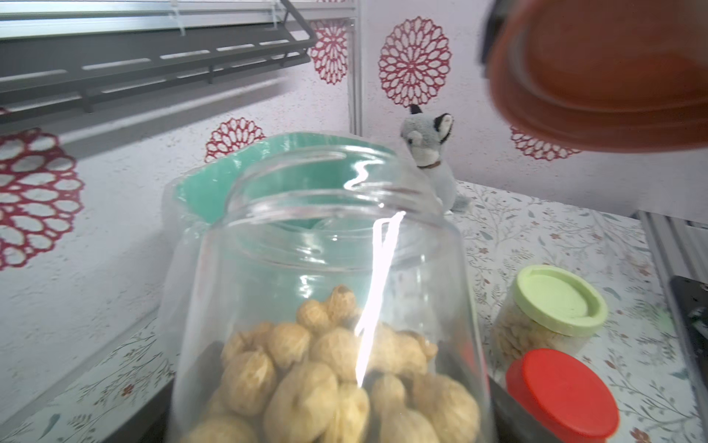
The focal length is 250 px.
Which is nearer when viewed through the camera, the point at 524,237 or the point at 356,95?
the point at 524,237

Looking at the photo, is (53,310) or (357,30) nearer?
(53,310)

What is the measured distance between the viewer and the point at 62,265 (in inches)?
14.02

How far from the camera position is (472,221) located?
1.869 feet

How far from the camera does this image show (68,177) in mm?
336

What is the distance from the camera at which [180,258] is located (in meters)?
0.19

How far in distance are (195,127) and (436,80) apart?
60.8cm

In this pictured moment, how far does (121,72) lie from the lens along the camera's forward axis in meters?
0.29

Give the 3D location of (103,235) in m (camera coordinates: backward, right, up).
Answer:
(-0.388, -0.364, -0.024)

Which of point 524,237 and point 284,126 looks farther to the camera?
point 284,126

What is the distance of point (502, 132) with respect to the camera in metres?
0.65

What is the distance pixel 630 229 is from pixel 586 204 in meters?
0.12

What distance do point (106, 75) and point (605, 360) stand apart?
70.7 cm

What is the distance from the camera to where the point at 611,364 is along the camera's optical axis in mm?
329

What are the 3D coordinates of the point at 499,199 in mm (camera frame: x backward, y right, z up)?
(-624, 411, 47)

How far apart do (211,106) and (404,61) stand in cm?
53.4

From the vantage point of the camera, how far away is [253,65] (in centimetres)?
42.8
